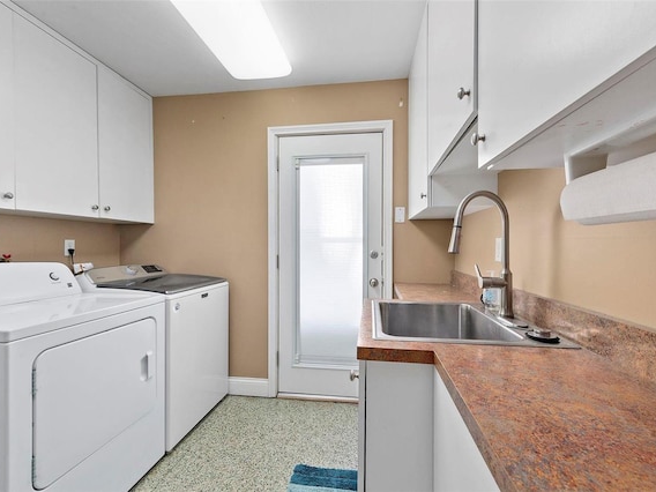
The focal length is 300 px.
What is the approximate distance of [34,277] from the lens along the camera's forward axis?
1655mm

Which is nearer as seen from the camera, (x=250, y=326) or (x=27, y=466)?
(x=27, y=466)

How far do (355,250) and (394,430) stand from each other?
154cm

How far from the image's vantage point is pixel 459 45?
945 millimetres

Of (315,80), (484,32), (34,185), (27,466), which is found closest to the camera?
(484,32)

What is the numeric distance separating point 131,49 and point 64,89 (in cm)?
47

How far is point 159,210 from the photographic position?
256 cm

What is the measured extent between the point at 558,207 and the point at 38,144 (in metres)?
2.46

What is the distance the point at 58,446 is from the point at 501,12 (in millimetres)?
1965

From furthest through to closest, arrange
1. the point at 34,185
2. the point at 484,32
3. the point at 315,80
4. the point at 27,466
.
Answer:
the point at 315,80 > the point at 34,185 > the point at 27,466 > the point at 484,32

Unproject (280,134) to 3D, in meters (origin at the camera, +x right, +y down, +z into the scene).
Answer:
(-0.38, -0.88, 2.39)

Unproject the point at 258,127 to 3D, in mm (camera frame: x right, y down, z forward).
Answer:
(-558, -949, 2428)

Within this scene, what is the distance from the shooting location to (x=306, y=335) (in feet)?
7.85

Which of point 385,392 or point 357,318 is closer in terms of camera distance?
point 385,392

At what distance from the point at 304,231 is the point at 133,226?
1.49 m

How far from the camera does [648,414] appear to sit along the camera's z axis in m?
0.50

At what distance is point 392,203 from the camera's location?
227 centimetres

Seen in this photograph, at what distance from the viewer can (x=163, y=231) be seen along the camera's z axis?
8.39 feet

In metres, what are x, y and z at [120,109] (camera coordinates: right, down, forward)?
(-1.50, -0.99, 2.22)

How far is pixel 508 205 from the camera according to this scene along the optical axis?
137 cm

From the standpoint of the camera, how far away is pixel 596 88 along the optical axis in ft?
1.31

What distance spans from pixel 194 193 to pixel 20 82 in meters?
1.13

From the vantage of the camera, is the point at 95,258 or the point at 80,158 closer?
the point at 80,158
